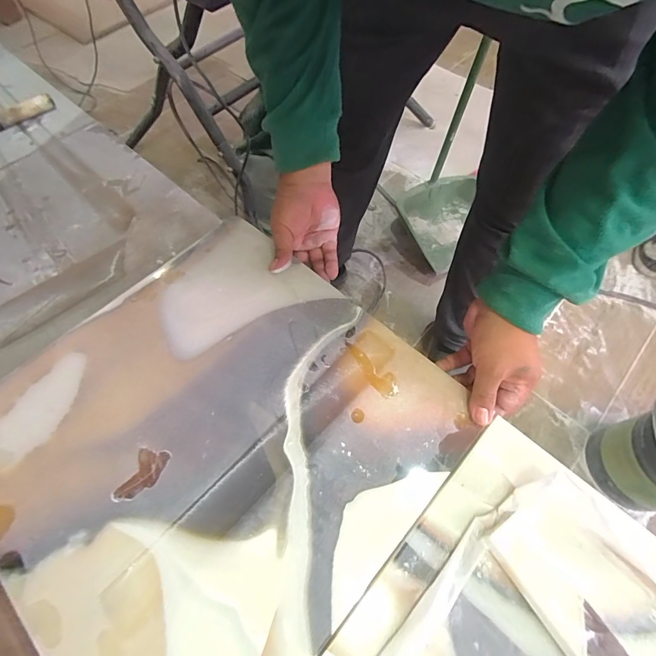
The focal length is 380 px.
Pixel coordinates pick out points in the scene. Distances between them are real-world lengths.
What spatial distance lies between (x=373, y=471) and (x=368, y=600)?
0.10m

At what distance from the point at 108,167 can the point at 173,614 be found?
0.65 m

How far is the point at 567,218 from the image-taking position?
1.095ft

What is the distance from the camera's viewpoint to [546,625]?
0.32 metres

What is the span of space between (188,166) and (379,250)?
68.6 centimetres

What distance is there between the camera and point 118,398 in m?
0.40

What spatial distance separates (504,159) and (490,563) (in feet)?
1.61

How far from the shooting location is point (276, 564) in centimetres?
33.8

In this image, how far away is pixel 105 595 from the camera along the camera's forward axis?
12.66 inches

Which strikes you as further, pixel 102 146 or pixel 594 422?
pixel 594 422

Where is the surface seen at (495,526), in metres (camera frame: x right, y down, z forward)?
(0.147, 0.175, 0.349)

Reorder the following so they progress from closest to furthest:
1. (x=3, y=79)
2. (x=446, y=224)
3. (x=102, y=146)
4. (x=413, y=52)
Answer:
(x=413, y=52)
(x=102, y=146)
(x=3, y=79)
(x=446, y=224)

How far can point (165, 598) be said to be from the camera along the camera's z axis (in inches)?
12.59

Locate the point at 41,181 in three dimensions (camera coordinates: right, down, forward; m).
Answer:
(-0.476, -0.243, 0.601)

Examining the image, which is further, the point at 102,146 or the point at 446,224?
the point at 446,224

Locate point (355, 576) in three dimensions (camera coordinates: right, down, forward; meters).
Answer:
(0.023, 0.215, 0.337)

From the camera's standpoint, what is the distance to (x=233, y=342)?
0.43 meters

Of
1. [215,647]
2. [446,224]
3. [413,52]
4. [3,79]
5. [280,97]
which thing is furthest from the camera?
[446,224]

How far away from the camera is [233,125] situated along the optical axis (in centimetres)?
118.1

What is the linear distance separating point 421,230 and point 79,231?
2.737ft

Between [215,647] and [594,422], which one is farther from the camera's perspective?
[594,422]

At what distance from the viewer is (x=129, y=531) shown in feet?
1.13

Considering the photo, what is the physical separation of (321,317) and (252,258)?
0.413 feet
